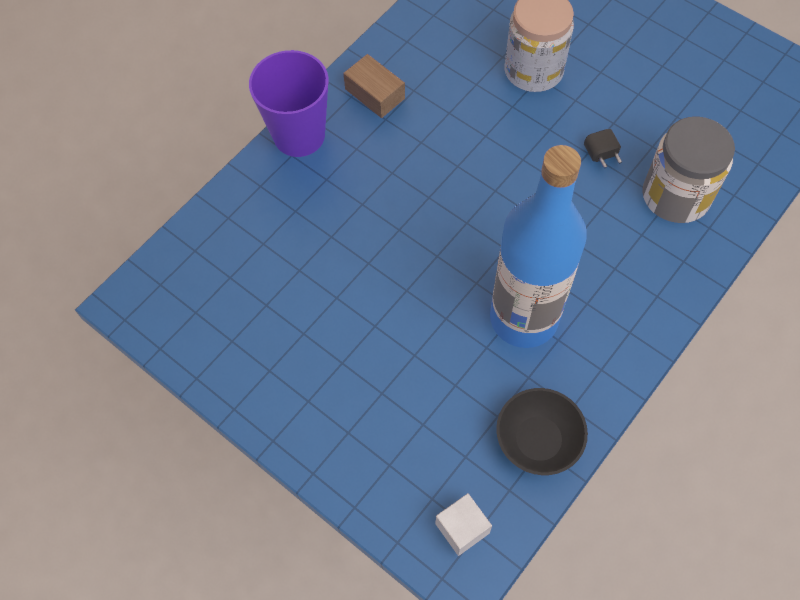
the cup seen at <290, 92> further than 2 feet from cam
A: No
B: Yes
B
the bottle seen at <539, 255> vs the bowl seen at <542, 431>, which is further away
A: the bottle
B: the bowl
B
How much depth separates the surface at <483, 7> from the surface at <62, 396>?
A: 1.9 feet
B: 1.2 feet
C: 2.8 feet
A
In terms of depth, which comes first from the camera: the jar seen at <538, 43> or the surface at <330, 34>?
A: the surface at <330, 34>
B: the jar seen at <538, 43>
B
From the camera, how far is the surface at <111, 352>?
A: 11.3 feet
B: 6.0 feet
B
Check which of the surface at <546, 547> and the surface at <540, 90> is farther from the camera.
A: the surface at <540, 90>
B: the surface at <546, 547>
B
Along the viewing direction, how far away is the surface at <138, 383>?
A: 3.3 feet
B: 1.8 feet
C: 5.9 feet
C
